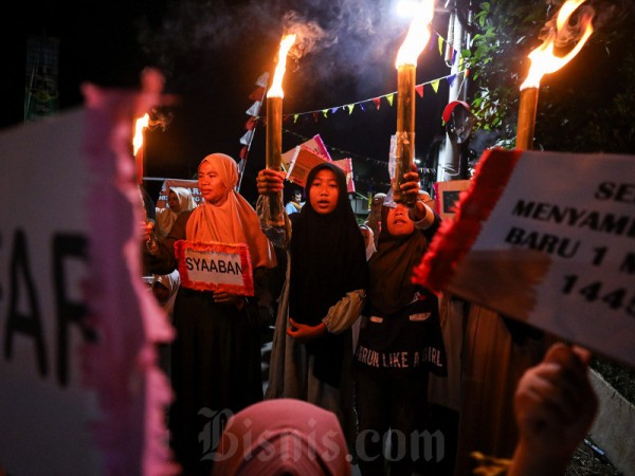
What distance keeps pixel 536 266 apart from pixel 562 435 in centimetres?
44

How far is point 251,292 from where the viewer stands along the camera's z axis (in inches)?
128

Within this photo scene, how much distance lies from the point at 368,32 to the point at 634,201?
28.1 ft

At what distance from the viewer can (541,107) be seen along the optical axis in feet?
13.4

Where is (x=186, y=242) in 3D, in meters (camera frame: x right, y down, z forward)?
(-1.06, 0.04, 3.36)

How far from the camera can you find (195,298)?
136 inches

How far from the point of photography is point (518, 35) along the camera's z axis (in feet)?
13.8

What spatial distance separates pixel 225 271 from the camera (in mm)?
3267

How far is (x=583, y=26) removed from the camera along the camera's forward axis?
6.68 ft

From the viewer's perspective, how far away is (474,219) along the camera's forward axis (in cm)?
133

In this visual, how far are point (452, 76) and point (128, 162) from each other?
9068 millimetres

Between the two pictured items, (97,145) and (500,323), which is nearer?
(97,145)

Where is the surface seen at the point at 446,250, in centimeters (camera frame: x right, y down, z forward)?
(41, 4, 132)

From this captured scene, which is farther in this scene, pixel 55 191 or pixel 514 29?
pixel 514 29

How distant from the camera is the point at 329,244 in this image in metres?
3.24

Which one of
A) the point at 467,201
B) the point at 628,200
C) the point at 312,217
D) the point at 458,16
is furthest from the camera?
the point at 458,16

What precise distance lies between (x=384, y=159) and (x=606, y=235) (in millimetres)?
26191

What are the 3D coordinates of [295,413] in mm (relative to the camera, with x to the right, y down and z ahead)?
(-100, 803, 1889)

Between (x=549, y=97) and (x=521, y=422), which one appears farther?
(x=549, y=97)

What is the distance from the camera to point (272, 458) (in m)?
1.65

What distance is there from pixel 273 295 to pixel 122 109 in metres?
3.06

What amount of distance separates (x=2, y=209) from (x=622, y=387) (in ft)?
17.7

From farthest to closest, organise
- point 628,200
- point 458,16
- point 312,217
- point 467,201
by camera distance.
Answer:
point 458,16, point 312,217, point 467,201, point 628,200
